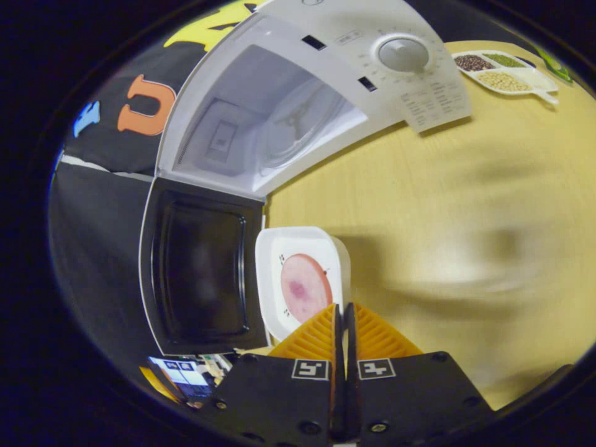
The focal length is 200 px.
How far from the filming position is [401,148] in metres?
0.203

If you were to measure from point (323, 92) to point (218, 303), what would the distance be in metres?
0.447

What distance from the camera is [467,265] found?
129 mm

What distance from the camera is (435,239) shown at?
16.0 centimetres

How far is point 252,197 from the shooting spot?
38.6 centimetres

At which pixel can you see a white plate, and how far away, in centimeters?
[301, 242], 20.3 centimeters

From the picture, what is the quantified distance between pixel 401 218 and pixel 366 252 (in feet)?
0.201

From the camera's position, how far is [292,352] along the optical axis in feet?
0.263

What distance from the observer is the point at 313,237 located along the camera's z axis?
181 mm

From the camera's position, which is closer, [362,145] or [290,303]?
[290,303]

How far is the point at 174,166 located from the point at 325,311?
0.327 m

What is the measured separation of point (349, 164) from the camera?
0.861 feet

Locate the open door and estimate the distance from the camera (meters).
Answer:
(203,267), 0.309 meters

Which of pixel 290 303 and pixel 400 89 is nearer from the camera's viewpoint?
pixel 400 89

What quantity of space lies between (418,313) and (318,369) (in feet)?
0.511

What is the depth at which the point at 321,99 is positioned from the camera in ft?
0.887

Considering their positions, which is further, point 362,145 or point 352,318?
point 362,145

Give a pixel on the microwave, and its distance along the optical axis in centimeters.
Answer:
[262,130], 40.7 centimeters

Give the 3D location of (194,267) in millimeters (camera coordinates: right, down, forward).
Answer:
(-180, 82, 299)

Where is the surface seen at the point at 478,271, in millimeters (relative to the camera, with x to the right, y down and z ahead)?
(159, 50, 119)
